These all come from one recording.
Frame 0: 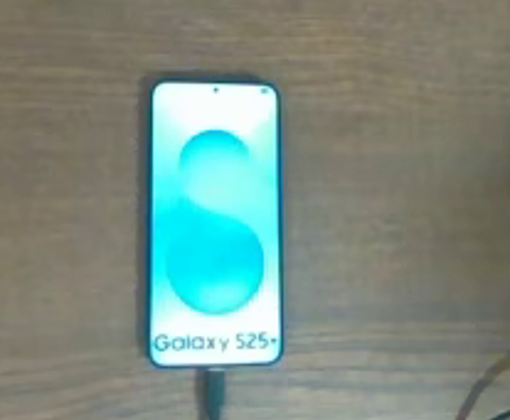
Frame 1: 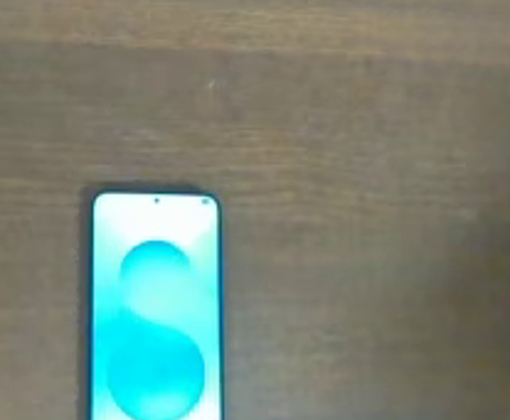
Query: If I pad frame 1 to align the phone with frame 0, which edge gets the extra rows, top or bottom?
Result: bottom
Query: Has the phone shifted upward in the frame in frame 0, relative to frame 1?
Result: yes
